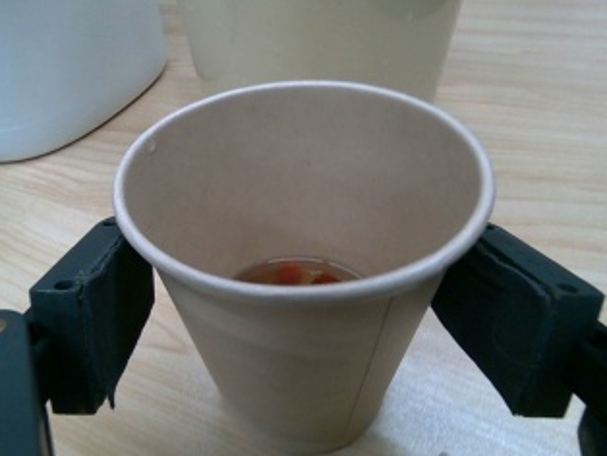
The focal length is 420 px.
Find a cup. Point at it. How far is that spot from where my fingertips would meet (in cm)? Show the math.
Where the fingertips would meet: pixel (291, 248), depth ≈ 11.2 cm
Cup: pixel (302, 169), depth ≈ 11.3 cm
Ahead = object depth - fingertip depth = 11.3 - 11.2 = 0.1 cm
Right of the fingertips ≈ 0.3 cm
Down from the fingertips ≈ -2.1 cm
Distance = √(ahead² + right² + down²) = √(0.1² + 0.3² + (-2.1)²) = 2.1 cm
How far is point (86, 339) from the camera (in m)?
0.07
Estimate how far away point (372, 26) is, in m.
0.17
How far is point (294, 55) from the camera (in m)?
0.17
